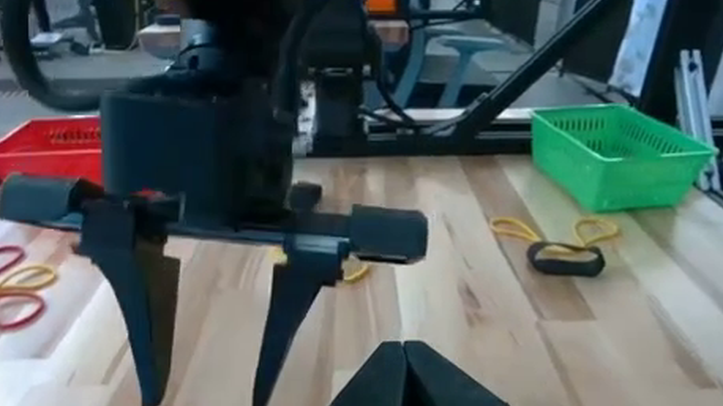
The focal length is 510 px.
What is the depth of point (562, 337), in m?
0.328
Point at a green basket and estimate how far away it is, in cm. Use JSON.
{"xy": [625, 161], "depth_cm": 43.2}
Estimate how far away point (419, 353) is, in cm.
9.9
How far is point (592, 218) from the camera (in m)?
0.460
